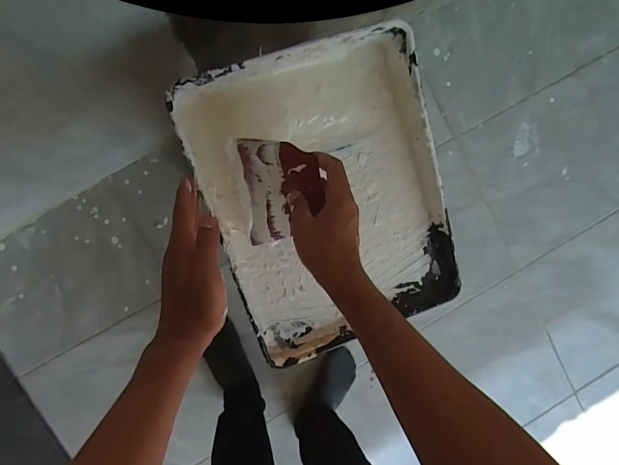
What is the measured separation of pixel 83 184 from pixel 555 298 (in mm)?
1215

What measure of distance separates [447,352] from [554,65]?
0.80 metres

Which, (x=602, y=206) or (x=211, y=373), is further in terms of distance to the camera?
(x=602, y=206)

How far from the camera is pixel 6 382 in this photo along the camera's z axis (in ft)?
2.93

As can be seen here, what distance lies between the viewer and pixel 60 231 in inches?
33.84

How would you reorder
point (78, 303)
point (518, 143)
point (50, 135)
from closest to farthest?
point (50, 135), point (78, 303), point (518, 143)

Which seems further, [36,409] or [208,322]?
[36,409]

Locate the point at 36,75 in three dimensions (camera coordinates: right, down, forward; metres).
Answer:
(-0.293, -0.168, 0.412)

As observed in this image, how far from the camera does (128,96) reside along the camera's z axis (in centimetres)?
56.0

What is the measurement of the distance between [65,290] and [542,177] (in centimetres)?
119.8

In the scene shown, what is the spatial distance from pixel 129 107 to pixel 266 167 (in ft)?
1.02

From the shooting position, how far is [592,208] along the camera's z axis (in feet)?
3.37

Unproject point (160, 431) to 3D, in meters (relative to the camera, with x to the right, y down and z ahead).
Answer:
(-0.109, 0.146, 0.281)

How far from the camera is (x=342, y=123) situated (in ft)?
1.60

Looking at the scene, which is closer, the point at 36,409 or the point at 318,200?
the point at 318,200

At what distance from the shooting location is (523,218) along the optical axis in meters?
1.01

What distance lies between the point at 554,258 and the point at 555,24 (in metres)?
0.60

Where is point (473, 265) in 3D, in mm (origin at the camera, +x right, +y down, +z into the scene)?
(434, 87, 1013)

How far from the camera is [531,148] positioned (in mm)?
1001

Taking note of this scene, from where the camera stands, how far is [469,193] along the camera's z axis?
1001 millimetres

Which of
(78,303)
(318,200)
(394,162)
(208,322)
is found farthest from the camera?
(78,303)

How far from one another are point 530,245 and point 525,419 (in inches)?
18.84

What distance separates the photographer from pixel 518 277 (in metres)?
1.01
